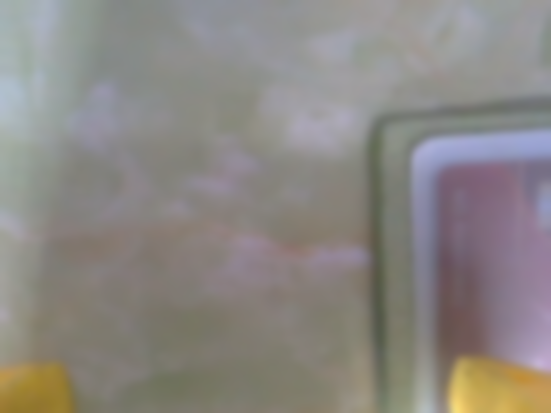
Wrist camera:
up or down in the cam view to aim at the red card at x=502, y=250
up
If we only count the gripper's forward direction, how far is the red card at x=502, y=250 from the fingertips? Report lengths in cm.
about 1.4 centimetres
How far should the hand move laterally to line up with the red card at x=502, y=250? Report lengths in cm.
6.2 centimetres right
